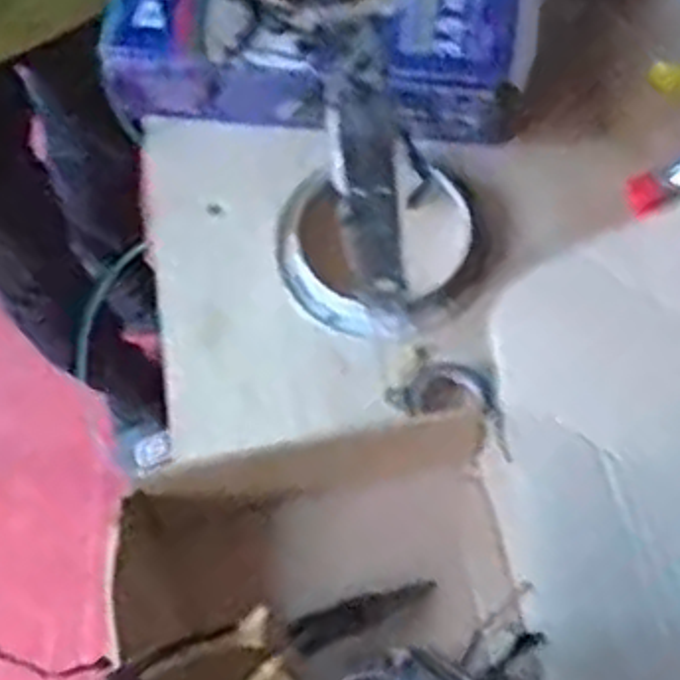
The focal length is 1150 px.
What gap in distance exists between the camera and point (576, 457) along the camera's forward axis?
628mm

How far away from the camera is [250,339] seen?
787 mm

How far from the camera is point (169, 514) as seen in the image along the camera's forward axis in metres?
0.665

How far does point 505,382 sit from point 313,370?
0.504ft

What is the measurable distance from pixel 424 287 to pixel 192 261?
0.169 metres

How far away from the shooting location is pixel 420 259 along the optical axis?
2.471 feet

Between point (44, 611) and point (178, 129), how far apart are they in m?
0.913

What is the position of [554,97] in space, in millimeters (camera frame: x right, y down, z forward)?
(150, -168, 815)

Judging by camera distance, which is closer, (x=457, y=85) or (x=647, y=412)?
(x=647, y=412)

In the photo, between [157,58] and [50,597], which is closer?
[157,58]

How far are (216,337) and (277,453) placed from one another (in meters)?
0.148

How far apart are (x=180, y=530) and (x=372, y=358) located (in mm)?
169

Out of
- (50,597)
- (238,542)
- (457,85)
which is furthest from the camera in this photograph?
(50,597)

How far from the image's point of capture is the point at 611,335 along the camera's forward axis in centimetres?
64.0

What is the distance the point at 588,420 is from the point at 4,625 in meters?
1.117

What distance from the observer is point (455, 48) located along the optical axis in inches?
30.12

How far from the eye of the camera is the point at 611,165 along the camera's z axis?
80.4 cm

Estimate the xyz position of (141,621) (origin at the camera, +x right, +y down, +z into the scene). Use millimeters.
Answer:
(-119, 169, 683)

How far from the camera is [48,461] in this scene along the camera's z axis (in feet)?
5.153

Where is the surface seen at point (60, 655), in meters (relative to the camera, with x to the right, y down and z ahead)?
(-0.372, 0.420, 1.509)

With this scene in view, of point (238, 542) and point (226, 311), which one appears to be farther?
point (226, 311)

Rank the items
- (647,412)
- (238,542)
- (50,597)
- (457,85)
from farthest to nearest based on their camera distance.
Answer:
(50,597) → (457,85) → (238,542) → (647,412)

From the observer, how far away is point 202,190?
804 millimetres
